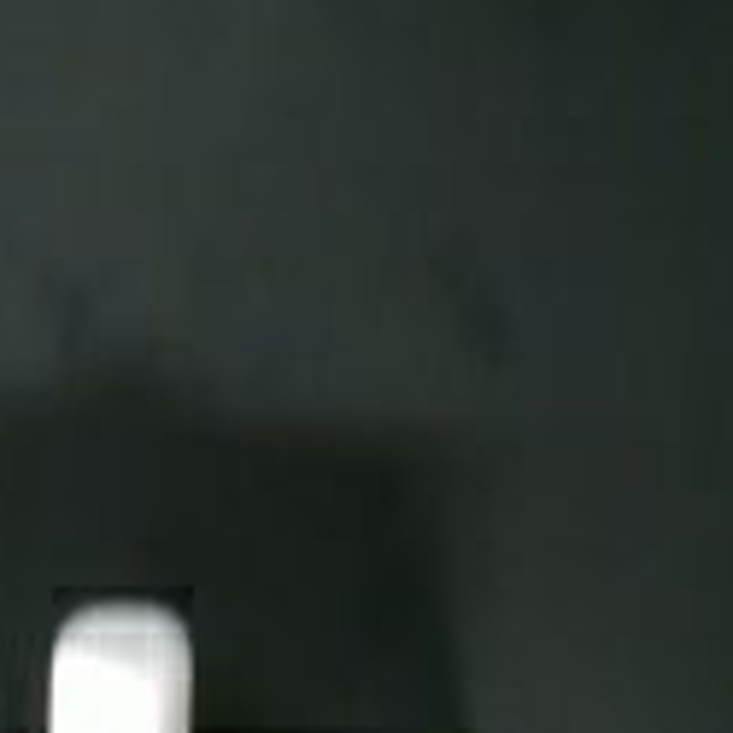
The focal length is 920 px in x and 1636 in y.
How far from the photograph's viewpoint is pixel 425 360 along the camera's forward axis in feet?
0.49

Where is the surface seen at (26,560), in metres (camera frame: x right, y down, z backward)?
(-0.055, 0.018, -0.149)

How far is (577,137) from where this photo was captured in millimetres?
149

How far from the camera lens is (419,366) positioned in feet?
0.49

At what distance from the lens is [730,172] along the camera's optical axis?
0.15m

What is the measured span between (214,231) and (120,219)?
0.01 meters

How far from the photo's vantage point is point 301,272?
14.8 centimetres

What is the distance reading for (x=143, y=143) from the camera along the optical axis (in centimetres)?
14.4

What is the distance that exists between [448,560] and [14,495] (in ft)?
0.23

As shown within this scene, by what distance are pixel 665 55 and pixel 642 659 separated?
2.22 inches

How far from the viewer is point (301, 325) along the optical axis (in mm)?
149

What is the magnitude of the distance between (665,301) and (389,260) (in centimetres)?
4.5

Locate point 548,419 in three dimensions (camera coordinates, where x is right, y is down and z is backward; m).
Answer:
(0.030, 0.005, -0.153)

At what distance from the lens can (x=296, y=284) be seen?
0.15 m

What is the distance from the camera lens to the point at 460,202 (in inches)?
5.84

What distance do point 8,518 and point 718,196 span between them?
118 mm

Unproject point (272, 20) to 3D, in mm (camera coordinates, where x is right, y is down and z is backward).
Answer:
(-15, -30, -144)
